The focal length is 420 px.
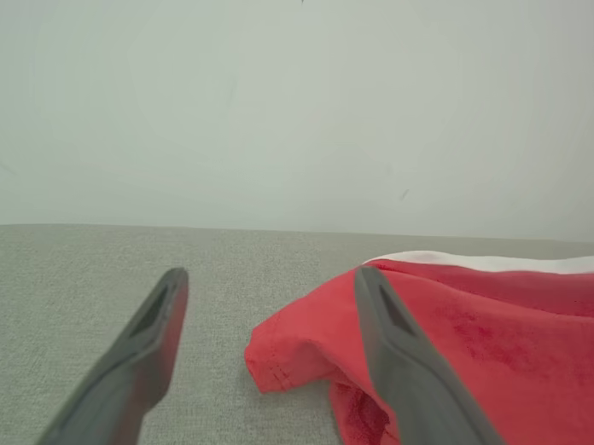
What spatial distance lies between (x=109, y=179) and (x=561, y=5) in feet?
2.13

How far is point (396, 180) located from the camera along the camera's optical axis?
25.09 inches

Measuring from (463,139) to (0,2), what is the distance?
2.061 feet

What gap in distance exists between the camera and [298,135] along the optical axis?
0.59 m

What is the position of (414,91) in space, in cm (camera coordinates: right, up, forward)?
(15.9, 17.7, 59.5)

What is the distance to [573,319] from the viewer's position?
23.0 centimetres

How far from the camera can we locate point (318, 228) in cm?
64.6

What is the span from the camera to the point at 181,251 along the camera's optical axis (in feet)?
1.27

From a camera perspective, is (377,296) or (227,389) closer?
(377,296)

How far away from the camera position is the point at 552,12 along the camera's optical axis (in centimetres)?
58.5

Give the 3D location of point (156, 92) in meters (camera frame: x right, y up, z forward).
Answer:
(-0.183, 0.170, 0.548)

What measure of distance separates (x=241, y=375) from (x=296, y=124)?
1.359ft

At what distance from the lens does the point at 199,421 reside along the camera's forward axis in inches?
8.31

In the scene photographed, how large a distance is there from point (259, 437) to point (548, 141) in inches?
24.96

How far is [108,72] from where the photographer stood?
1.743 ft

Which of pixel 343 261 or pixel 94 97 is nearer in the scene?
pixel 343 261

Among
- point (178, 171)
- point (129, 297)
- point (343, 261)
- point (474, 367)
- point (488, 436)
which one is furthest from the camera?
point (178, 171)
